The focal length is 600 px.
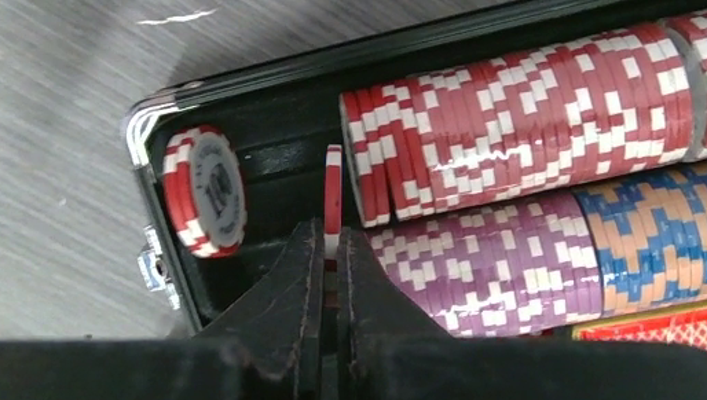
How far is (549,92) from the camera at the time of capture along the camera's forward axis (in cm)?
15.0

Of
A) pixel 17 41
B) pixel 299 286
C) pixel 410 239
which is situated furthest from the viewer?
pixel 17 41

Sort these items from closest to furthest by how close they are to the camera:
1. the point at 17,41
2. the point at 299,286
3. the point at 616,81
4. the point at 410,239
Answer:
the point at 299,286, the point at 616,81, the point at 410,239, the point at 17,41

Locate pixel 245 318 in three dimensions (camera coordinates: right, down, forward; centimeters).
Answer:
(-1.6, 1.7, 8.7)

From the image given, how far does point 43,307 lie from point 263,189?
0.105 m

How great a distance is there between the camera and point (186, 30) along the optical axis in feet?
0.627

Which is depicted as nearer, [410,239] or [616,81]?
[616,81]

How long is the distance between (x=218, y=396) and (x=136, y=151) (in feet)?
0.489

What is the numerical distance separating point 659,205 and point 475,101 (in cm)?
6.0

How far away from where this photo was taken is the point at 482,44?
0.160 metres

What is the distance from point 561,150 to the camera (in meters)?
0.152

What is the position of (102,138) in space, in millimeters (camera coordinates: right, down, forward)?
(-88, -22, 205)

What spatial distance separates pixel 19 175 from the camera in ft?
0.690

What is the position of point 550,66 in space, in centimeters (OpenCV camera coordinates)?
(5.1, -3.5, 15.3)

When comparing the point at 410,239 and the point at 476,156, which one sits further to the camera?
the point at 410,239

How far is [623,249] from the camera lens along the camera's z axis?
0.532 feet

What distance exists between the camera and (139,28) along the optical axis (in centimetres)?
19.1

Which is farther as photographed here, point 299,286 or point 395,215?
point 395,215

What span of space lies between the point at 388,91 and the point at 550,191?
2.27 inches

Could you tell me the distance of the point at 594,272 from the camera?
16.3cm

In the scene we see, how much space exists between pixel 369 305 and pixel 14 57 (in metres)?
0.169

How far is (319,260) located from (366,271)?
0.011m

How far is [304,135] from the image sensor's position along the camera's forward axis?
19.2 cm
